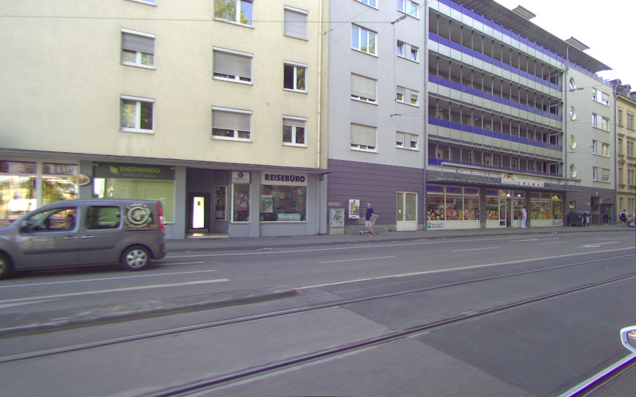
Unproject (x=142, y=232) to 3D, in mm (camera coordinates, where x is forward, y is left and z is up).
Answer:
(8166, 4458, -761)

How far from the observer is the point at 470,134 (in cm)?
2429

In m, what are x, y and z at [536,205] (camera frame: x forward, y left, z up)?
(29.21, -19.35, -0.44)

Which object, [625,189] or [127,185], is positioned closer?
[127,185]

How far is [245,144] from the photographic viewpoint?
1581 cm

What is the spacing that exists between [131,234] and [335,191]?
11.3m

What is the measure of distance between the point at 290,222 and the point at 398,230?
6716 millimetres

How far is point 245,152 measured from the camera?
1579 cm

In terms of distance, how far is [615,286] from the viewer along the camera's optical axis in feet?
20.3

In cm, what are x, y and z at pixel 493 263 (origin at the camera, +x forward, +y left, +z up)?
(857, -454, -158)

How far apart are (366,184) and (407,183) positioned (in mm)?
3299

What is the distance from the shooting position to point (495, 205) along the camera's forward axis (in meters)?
25.9

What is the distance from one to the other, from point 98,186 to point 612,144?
50.4 m

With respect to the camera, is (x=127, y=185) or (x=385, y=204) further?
(x=385, y=204)

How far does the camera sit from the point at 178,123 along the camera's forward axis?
48.0ft

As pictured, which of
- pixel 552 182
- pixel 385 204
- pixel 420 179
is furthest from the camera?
pixel 552 182

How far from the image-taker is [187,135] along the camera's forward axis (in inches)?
582

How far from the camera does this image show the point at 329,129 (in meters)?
17.7

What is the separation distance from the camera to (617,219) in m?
33.5

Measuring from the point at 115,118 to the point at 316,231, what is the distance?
1031 cm

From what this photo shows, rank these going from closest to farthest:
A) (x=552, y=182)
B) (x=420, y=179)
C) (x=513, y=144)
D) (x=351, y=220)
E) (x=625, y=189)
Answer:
(x=351, y=220) → (x=420, y=179) → (x=513, y=144) → (x=552, y=182) → (x=625, y=189)

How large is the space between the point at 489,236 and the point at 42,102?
21.7 meters

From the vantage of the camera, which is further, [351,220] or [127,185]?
[351,220]
